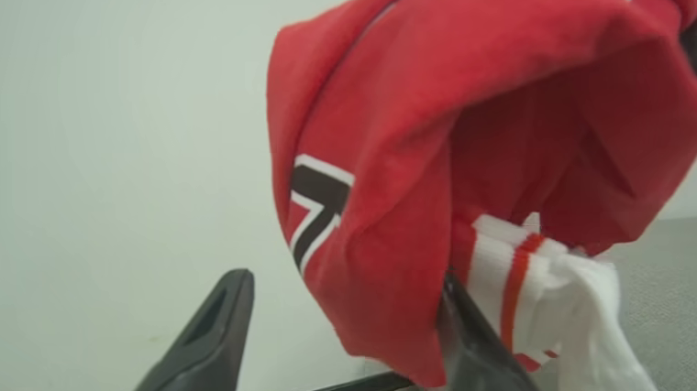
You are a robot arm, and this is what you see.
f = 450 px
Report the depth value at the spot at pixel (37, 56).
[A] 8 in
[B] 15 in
B

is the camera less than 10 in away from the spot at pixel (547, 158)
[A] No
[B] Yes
B

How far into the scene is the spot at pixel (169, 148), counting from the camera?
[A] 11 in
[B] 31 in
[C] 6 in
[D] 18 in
D

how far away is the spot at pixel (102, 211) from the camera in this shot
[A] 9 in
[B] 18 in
B

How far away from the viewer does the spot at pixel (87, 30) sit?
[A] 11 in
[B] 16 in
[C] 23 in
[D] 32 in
B

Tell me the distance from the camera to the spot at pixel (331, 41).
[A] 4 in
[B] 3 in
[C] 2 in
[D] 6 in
A

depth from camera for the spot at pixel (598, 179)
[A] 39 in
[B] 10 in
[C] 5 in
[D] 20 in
C

